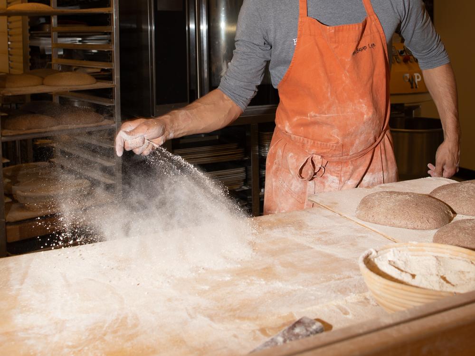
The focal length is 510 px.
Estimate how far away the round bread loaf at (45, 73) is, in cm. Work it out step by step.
Endpoints: (28, 72), (58, 71)
Actual span ≈ 18.3 cm
Span in pixels = √((58 − 28)² + (72 − 71)²) = 30 px
Depth = focal length × actual span ÷ span in pixels = 510 × 18.3 ÷ 30 = 311.1 cm
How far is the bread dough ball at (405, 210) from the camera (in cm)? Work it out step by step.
Endpoints: (358, 204), (454, 216)
Actual span ≈ 28.3 cm
Span in pixels = √((454 − 358)² + (216 − 204)²) = 97 px
Depth = focal length × actual span ÷ span in pixels = 510 × 28.3 ÷ 97 = 148.8 cm
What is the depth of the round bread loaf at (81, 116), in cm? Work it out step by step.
Endpoints: (57, 117), (104, 117)
Actual span ≈ 25.9 cm
Span in pixels = 104 − 57 = 47 px
Depth = focal length × actual span ÷ span in pixels = 510 × 25.9 ÷ 47 = 281.0 cm
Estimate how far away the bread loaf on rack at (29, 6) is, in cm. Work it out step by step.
Endpoints: (7, 7), (51, 7)
Actual span ≈ 23.2 cm
Span in pixels = 51 − 7 = 44 px
Depth = focal length × actual span ÷ span in pixels = 510 × 23.2 ÷ 44 = 268.9 cm
